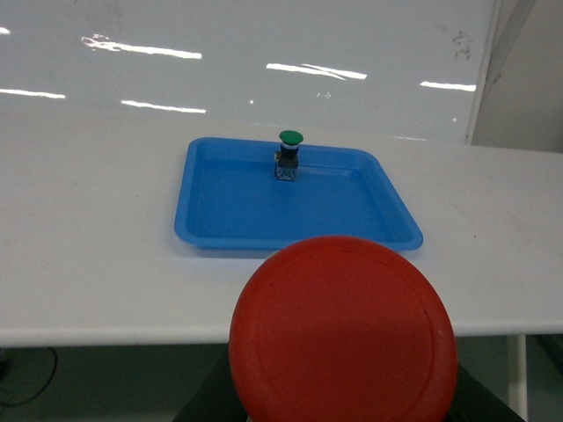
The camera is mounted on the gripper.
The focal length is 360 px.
The range from the camera to point <167, 102> is 70.9 cm.
From where the picture was taken, point <223, 188> is about 53.7 cm away.
Along the camera's viewing axis, point <303, 77> is 73.7 cm out.
Taking depth into account, point <167, 102> and point <514, 316> are 68.9 cm apart.
For point <514, 316> versus point <369, 181>, closer to the camera is point <514, 316>.
The straight-line distance between point <369, 181> and point <303, 77> is 28.5 cm.
Seen from the camera, point <361, 171> lies at a depth of 63.9 cm.
Point <112, 279> is at a depth of 38.9 cm.
